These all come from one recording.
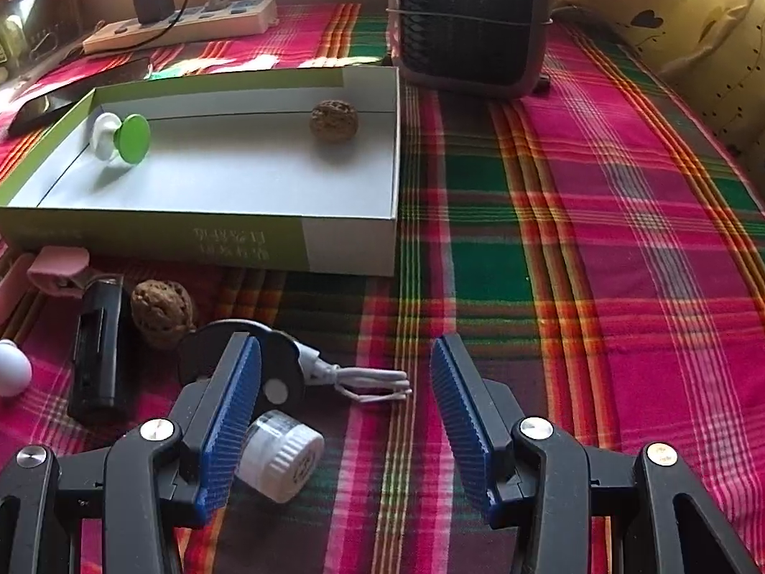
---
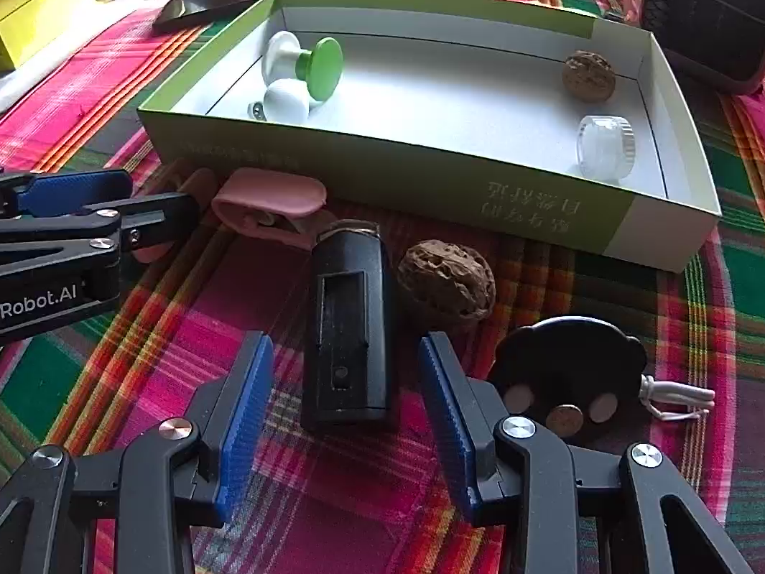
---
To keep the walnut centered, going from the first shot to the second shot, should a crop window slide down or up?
down
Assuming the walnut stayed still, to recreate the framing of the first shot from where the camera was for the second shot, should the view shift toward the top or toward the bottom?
toward the bottom
